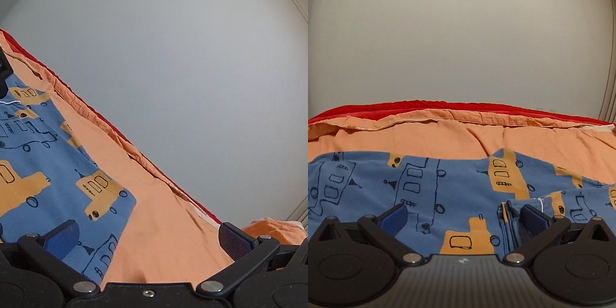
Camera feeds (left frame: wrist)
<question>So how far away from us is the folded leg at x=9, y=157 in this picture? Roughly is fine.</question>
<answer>The range from the camera to the folded leg at x=9, y=157 is 14 centimeters.</answer>
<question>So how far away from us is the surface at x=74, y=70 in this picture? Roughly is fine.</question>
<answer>The range from the camera to the surface at x=74, y=70 is 126 centimeters.</answer>
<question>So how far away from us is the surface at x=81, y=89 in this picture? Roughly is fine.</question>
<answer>The range from the camera to the surface at x=81, y=89 is 130 centimeters.</answer>
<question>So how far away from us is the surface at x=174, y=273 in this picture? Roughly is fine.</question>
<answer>The range from the camera to the surface at x=174, y=273 is 21 centimeters.</answer>
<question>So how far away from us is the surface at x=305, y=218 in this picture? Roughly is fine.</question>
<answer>The range from the camera to the surface at x=305, y=218 is 188 centimeters.</answer>
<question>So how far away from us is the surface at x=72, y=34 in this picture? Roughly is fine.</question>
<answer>The range from the camera to the surface at x=72, y=34 is 118 centimeters.</answer>
